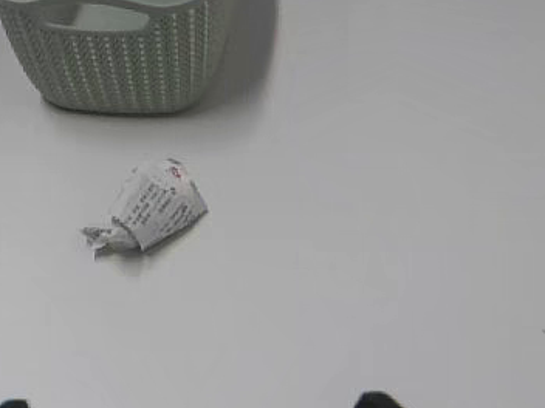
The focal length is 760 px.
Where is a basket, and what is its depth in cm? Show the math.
Pixel: (115, 33)
Opposite edges: (8, 34), (225, 34)
Apparent span = 225 - 8 = 217 px
Real span ~ 13.6 cm
Distance from the camera = focal length * real span / apparent span = 760 * 13.6 / 217 = 47.6 cm
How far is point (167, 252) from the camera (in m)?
0.439
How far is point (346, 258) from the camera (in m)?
0.428
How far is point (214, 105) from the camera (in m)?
0.518
